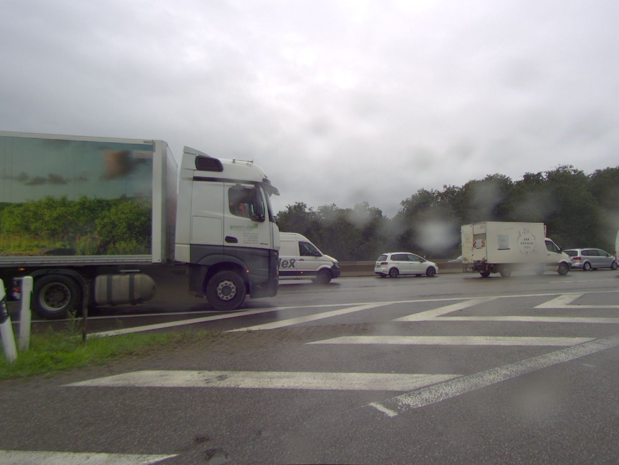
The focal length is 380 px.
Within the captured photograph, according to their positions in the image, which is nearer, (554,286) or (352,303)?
(352,303)

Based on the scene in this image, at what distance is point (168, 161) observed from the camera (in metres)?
11.5

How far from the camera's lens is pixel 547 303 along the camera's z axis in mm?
8835

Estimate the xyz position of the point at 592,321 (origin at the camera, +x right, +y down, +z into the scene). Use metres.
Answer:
(5.22, 1.58, 6.81)

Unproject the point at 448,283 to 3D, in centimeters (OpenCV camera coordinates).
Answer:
(564, 197, 1519)

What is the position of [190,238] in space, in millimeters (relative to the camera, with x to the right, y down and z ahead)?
(-2891, 135, 9378)

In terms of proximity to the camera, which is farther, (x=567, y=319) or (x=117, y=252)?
(x=117, y=252)

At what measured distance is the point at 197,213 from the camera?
31.0 ft

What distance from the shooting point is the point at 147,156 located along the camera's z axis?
362 inches

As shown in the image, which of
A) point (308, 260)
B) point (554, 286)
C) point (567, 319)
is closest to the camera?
point (567, 319)

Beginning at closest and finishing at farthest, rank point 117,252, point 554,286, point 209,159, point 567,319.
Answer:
point 567,319, point 117,252, point 209,159, point 554,286

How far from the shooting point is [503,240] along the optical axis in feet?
71.7

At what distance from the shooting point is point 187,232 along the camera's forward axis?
30.8 feet

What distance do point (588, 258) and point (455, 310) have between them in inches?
1099

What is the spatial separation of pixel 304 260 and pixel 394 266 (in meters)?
7.79

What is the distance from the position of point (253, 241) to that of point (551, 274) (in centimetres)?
2091

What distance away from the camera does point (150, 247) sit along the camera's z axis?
29.9ft

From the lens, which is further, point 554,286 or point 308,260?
point 308,260

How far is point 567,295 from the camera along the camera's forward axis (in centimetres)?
1033

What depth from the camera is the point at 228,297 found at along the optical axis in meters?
9.54

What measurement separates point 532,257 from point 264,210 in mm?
19312

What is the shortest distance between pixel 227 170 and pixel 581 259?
30165mm

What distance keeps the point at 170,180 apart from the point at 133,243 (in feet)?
5.44
